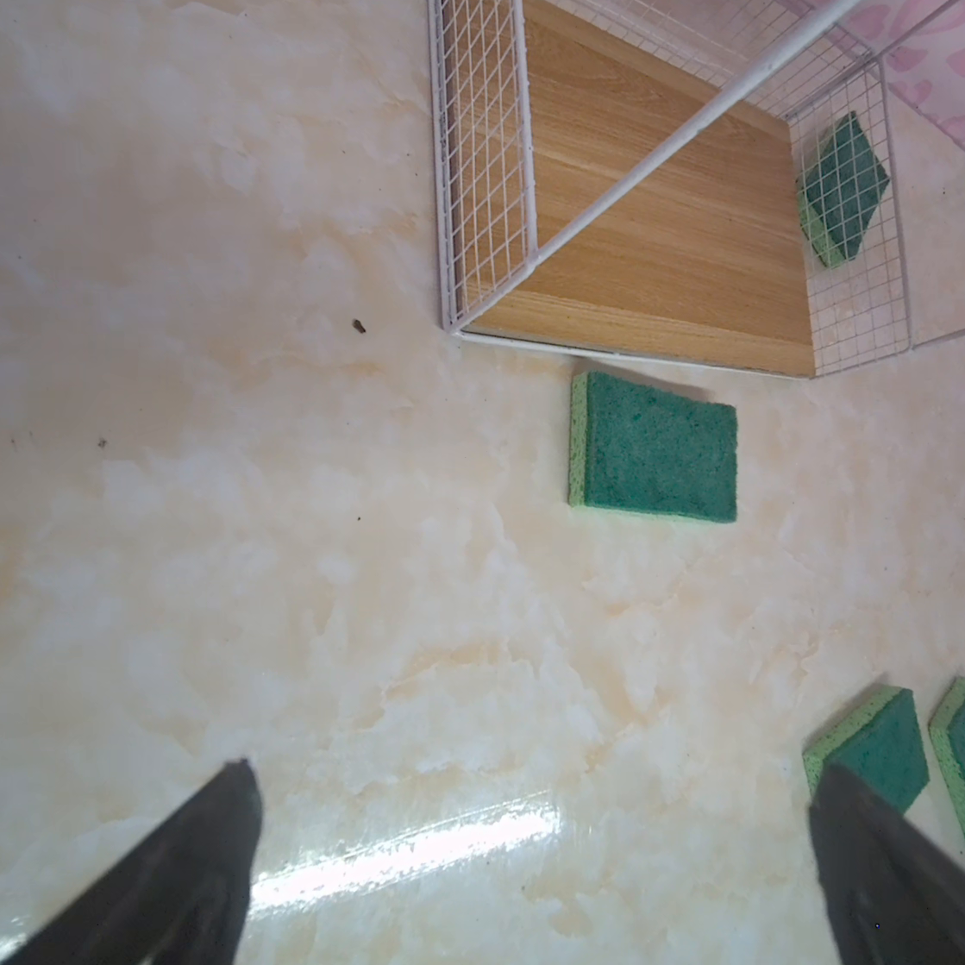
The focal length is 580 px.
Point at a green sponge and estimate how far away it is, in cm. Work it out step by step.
Position in the image: (652, 442)
Opposite edges: (646, 512), (660, 390)
Size in the image = sqrt((660 - 646)^2 + (512 - 390)^2) = 123 px
True size: about 6.8 cm
Distance = focal length * true size / size in the image = 580 * 6.8 / 123 = 32.1 cm
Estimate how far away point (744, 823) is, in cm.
35.9
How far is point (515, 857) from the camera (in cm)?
27.8
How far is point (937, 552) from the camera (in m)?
0.523
